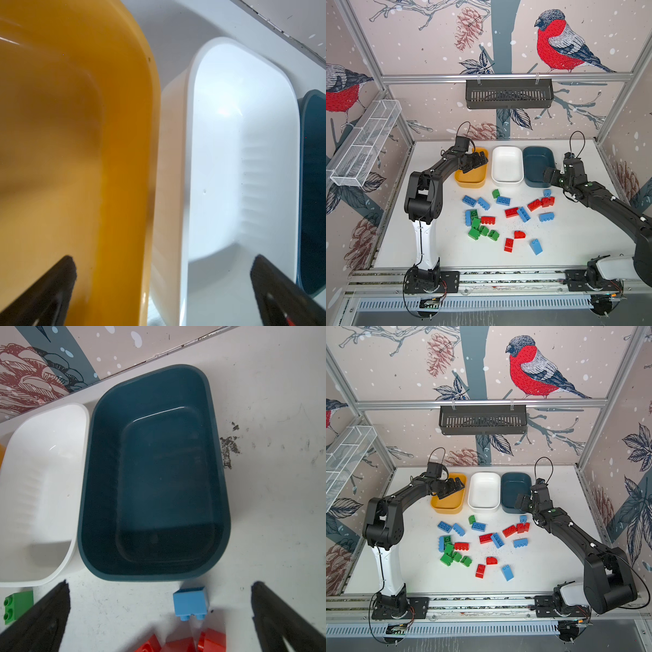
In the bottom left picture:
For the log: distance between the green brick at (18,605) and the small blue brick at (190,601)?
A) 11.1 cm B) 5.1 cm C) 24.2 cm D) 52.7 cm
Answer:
C)
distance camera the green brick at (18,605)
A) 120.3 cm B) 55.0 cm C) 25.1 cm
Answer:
C)
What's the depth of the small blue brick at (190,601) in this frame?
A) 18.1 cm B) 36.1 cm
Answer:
A)
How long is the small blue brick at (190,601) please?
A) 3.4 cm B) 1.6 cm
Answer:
A)
